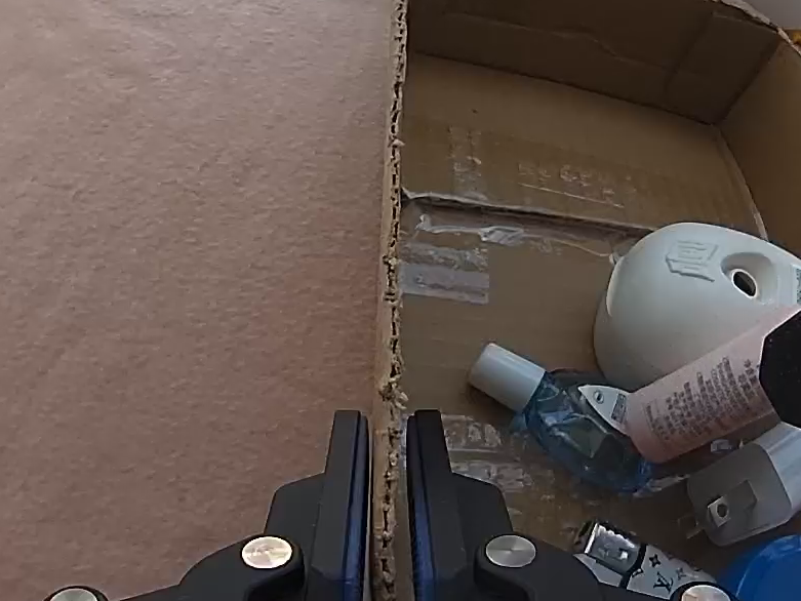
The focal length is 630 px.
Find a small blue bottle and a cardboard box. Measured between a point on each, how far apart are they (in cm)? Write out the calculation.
Small blue bottle: at (572, 414), depth ~ 15.2 cm
Cardboard box: at (578, 104), depth ~ 24.5 cm
Offset in the image plane ~ 10.9 cm
Depth offset = 24.5 - 15.2 = 9.3 cm
Total distance = sqrt(offset in the image plane**2 + depth offset**2) = sqrt(10.9**2 + 9.3**2) = 14.3 cm
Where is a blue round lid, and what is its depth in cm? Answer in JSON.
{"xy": [789, 581], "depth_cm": 12.1}
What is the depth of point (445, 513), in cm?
8.5
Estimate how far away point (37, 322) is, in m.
0.158
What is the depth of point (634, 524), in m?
0.150
